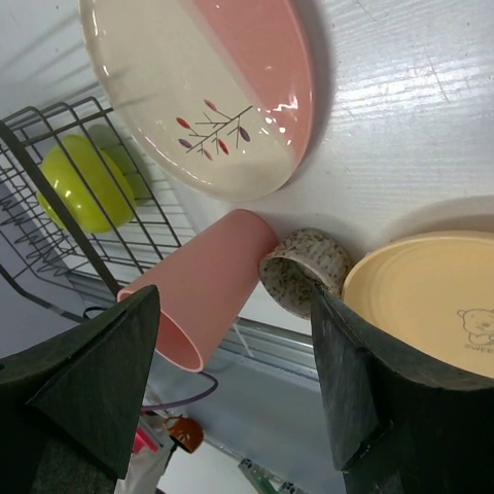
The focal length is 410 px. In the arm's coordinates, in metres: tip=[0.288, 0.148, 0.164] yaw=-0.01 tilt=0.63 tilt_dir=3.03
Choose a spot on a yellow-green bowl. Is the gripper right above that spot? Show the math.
Yellow-green bowl: pixel (58, 169)
Where the gripper would land: (394, 121)
Error right in the image: about -0.276 m
Error up in the image: about -0.108 m
Image right, in the arm's axes = (cos(yaw), sin(yaw)) = (cos(-0.01), sin(-0.01)) = (1.000, -0.010)
Image up, in the arm's axes = (-sin(yaw), cos(yaw)) = (0.010, 1.000)
Move = error right * image right + error up * image up = -0.276 * (1.000, -0.010) + (-0.108) * (0.010, 1.000) = (-0.277, -0.105) m
Target = tip + move = (0.288, 0.148) + (-0.277, -0.105) = (0.011, 0.043) m
Distance to move = sqrt((-0.277)^2 + (-0.105)^2) = 0.296 m
Lined up (within 0.02 m)? 0.296 >= 0.02, so no
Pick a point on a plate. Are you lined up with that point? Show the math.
Plate: pixel (206, 79)
Where the gripper would land: (394, 121)
Error right in the image: about -0.135 m
Error up in the image: about -0.007 m (measured in the arm's xy plane; from this camera angle, the point appears above the landing spot)
Image right, in the arm's axes = (cos(yaw), sin(yaw)) = (cos(-0.01), sin(-0.01)) = (1.000, -0.010)
Image up, in the arm's axes = (-sin(yaw), cos(yaw)) = (0.010, 1.000)
Move = error right * image right + error up * image up = -0.135 * (1.000, -0.010) + (-0.007) * (0.010, 1.000) = (-0.135, -0.006) m
Target = tip + move = (0.288, 0.148) + (-0.135, -0.006) = (0.153, 0.142) m
Distance to move = sqrt((-0.135)^2 + (-0.006)^2) = 0.135 m
Lined up (within 0.02 m)? 0.135 >= 0.02, so no
